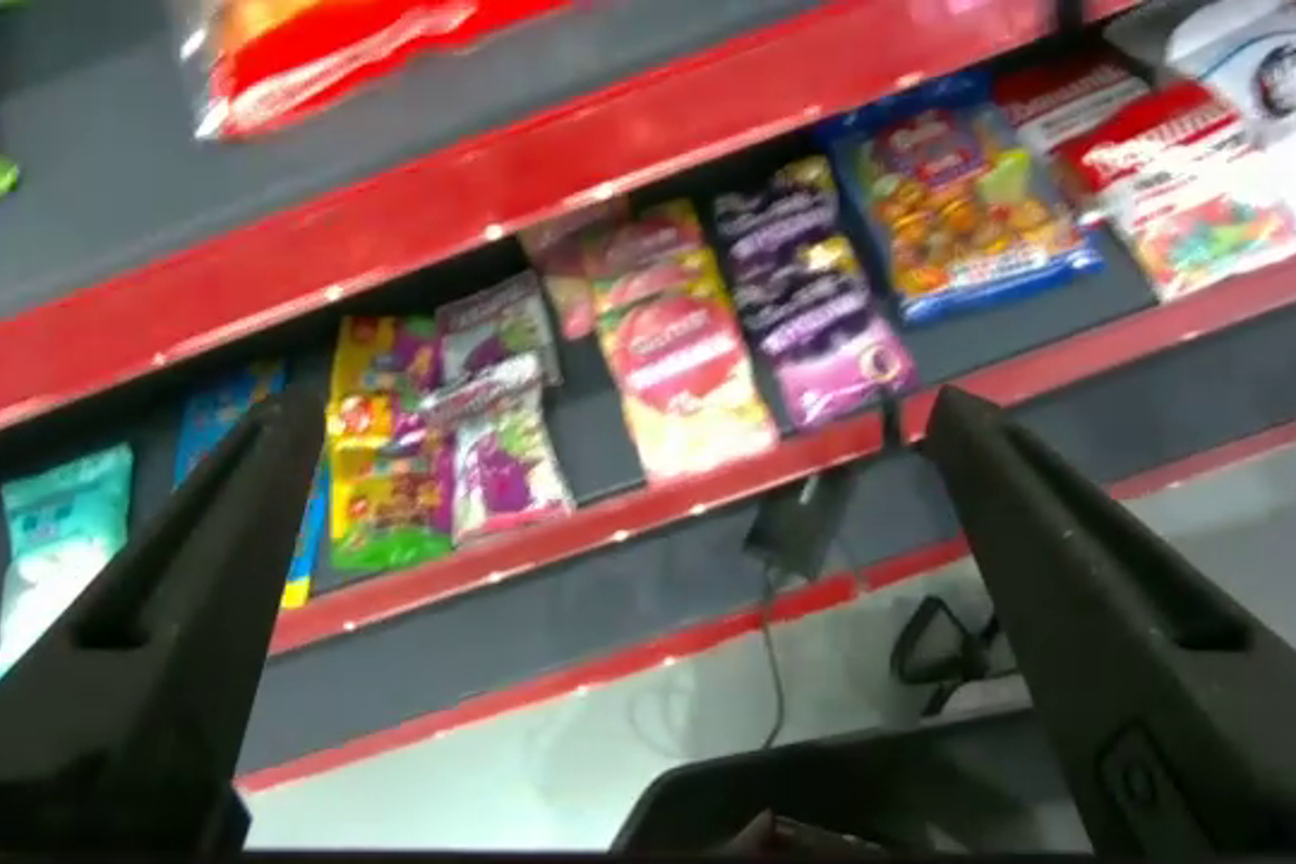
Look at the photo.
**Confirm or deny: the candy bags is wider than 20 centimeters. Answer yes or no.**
no

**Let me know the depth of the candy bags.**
roughly 67.2 centimeters

